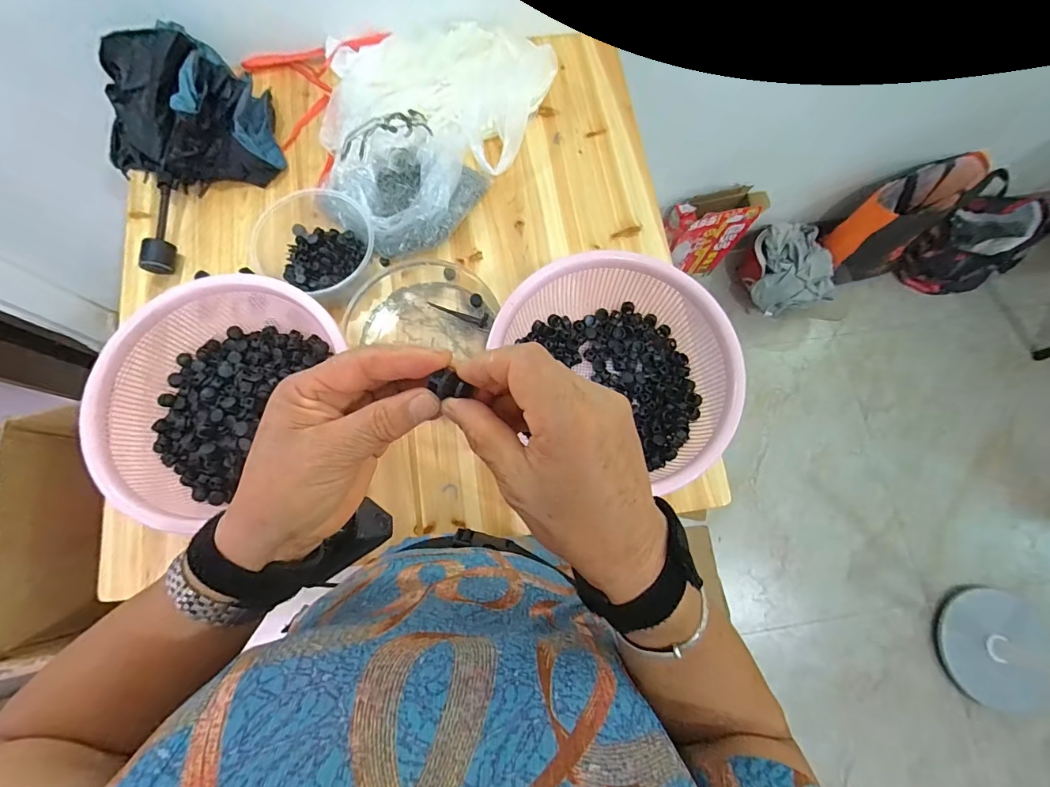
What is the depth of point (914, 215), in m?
1.179
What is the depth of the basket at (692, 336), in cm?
53.8
